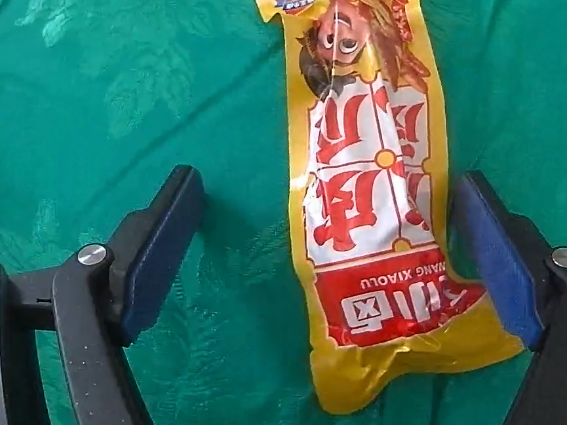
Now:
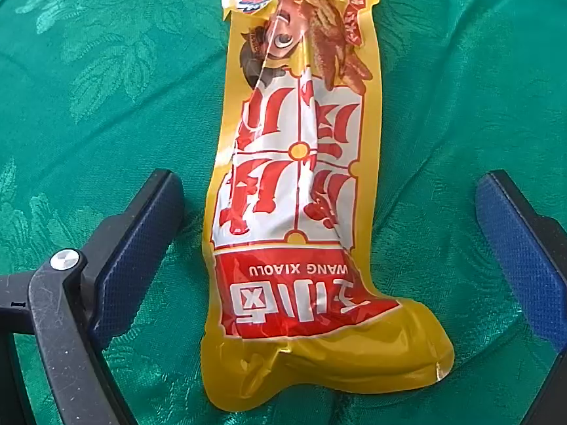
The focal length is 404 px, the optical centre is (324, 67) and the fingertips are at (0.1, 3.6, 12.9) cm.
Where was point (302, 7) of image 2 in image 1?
[360, 9]
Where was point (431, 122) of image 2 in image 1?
[482, 113]
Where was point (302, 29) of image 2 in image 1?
[365, 32]
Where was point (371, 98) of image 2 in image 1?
[434, 95]
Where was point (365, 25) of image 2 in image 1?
[414, 21]
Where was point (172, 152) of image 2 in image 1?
[235, 168]
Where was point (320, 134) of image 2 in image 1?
[399, 139]
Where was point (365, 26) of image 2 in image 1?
[414, 21]
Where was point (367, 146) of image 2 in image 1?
[435, 143]
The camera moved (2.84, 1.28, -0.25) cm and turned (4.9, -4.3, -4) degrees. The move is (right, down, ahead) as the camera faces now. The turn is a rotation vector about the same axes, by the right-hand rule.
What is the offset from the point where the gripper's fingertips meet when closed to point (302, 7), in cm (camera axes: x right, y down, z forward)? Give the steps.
Same point in image 1: (360, 9)
Lens distortion: small
Corrected for the turn = (360, 9) rotated by (-4.9, 4.3, 4) degrees = (393, 47)
Shift in x = 393 - 302 = 91 px
Pixels from centre = 393 - 324 = 69 px
Depth = (focal length × move right - pixels from centre × move ahead) / shift = (404 × 2.84 - 69 × (-0.25)) / 91 = (1147.36 - (-17.25)) / 91 = 1164.61 / 91 = 12.8 cm
Right of the camera = (x - centre x) × depth / focal length = (302 - 324) × 12.8 / 404 = -0.7 cm
Down from the camera = (y - centre y) × depth / focal length = (7 - 67) × 12.8 / 404 = -1.9 cm
Offset = (right, down, depth) - fingertips = (-0.7, -1.9, 12.8) - (0.1, 3.6, 12.9) = (-0.8, -5.5, -0.1) cm
Between the fingers? no
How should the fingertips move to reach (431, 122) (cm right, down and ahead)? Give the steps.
Same point in image 1: (482, 113)
Lens distortion: too large to triangulate
Depth ≈ 12.9 cm
Right of the camera = (x - centre x) × depth / focal length = (431 - 324) × 12.9 / 404 = 3.4 cm
Down from the camera = (y - centre y) × depth / focal length = (122 - 67) × 12.9 / 404 = 1.8 cm
Offset = (right, down, depth) - fingertips = (3.4, 1.8, 12.9) - (0.1, 3.6, 12.9) = (3.3, -1.8, 0.0) cm
Between the fingers? maybe
